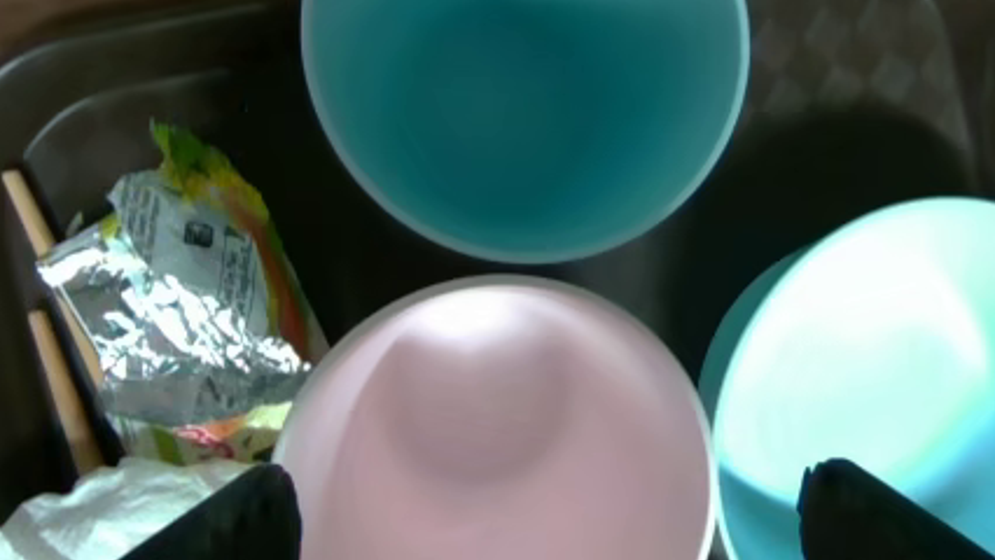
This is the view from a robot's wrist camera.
Would shifting the black tray seen at 891,108 to the right be the way to align it with the stationary gripper?
Answer:
No.
is the light blue cup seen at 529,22 within 33 cm of the gripper fingertips, measured straight-line?
Answer:
Yes.
Judging by the image, which way, down or up, should the light blue cup go to reach the black tray seen at 891,108?
Answer:
Down.
Looking at this image, if the gripper moves 30 cm forward, will the fingertips travel beyond the black tray seen at 891,108?
Answer:
Yes.
